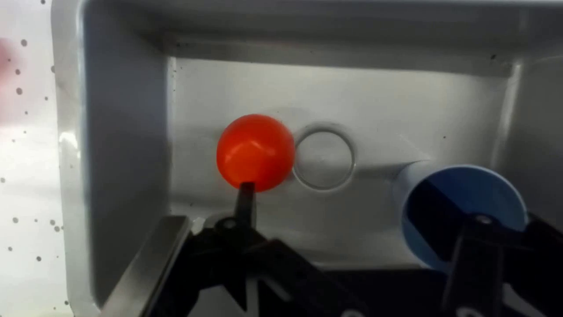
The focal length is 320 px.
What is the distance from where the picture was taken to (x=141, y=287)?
8.5 centimetres

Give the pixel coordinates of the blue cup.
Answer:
(484, 189)

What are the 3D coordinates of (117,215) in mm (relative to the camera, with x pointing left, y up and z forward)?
(90, -32, 177)

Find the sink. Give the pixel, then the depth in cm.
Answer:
[70, 176], 15.3 cm

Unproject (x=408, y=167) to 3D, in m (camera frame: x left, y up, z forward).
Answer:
(-0.072, -0.005, 0.182)

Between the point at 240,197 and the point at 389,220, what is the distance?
10.2cm

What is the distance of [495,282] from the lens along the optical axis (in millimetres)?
80

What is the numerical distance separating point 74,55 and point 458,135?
198 mm

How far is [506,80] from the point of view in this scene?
0.573ft

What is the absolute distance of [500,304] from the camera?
0.072 m

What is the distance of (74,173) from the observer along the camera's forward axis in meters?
0.152

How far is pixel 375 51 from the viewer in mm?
178

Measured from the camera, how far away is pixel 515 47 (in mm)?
162

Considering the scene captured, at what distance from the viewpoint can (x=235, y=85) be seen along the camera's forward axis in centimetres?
19.7

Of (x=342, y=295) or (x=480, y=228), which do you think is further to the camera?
(x=480, y=228)

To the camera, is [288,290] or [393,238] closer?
[288,290]

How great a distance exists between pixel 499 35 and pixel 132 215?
0.212 m

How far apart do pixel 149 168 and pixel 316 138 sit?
10.5 cm

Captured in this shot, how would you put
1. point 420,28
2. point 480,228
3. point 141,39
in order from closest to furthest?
point 480,228
point 420,28
point 141,39
